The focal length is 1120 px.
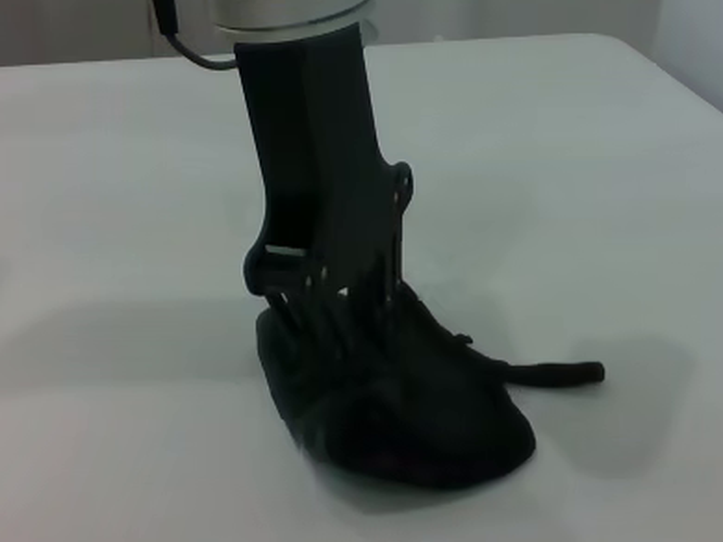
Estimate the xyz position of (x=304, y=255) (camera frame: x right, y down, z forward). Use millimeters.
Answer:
(-20, -6, 408)

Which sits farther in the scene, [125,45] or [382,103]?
[125,45]

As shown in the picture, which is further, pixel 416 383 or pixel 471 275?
pixel 471 275

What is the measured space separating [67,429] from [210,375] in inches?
2.37

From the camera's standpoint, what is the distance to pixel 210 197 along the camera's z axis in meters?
0.593

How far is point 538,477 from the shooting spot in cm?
41.7

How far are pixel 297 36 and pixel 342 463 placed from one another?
15.0 cm

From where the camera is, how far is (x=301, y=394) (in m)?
0.426

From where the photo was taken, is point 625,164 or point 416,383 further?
point 625,164

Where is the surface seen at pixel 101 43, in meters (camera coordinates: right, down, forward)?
(-0.425, -0.372, 1.882)

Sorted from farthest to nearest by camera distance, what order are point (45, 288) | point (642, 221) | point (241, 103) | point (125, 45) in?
point (125, 45) > point (241, 103) > point (642, 221) > point (45, 288)

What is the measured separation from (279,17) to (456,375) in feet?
0.537

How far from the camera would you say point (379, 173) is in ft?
1.354

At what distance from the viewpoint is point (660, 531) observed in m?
0.397

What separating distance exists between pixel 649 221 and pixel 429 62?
0.238 m

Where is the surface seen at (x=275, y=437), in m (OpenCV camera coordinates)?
(-0.033, 0.064, 0.433)

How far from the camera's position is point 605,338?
1.639 feet

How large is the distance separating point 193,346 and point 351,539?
131 millimetres

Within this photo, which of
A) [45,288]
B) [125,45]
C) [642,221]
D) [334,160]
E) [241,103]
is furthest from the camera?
[125,45]

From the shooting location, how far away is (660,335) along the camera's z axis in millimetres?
503

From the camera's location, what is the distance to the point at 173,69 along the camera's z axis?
73.5cm

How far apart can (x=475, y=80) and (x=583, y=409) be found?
345mm

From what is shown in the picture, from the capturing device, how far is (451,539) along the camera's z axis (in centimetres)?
38.9
